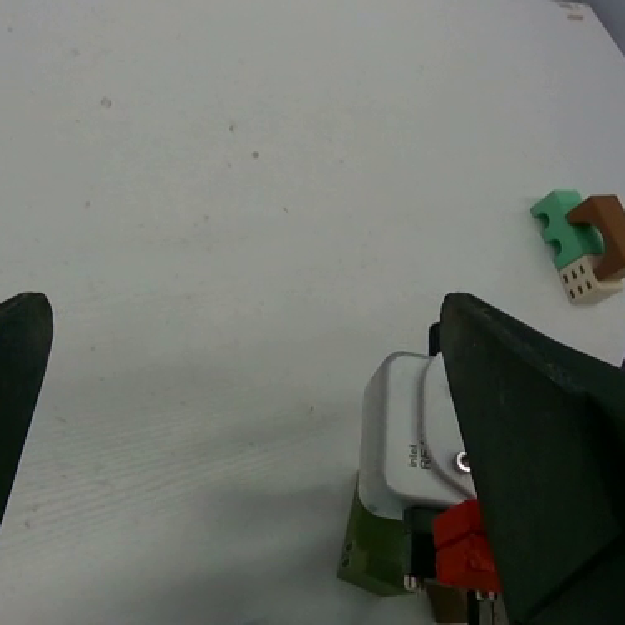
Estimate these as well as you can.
The side-to-side move that centers the gripper on the green block @ (572,241) is 25 centimetres right.
Projected onto the approach axis, the distance from the fingertips to the green block @ (572,241) comes to 26 centimetres.
